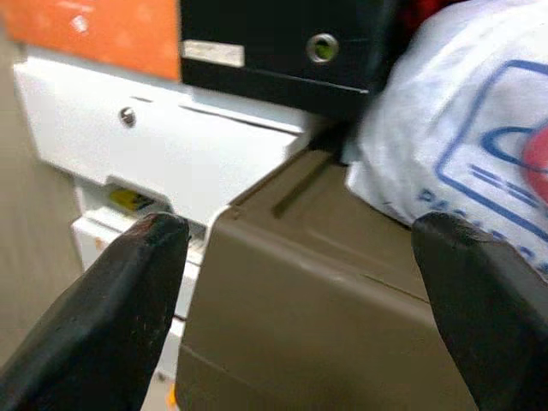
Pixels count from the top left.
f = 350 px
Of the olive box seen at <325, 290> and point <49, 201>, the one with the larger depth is point <49, 201>.
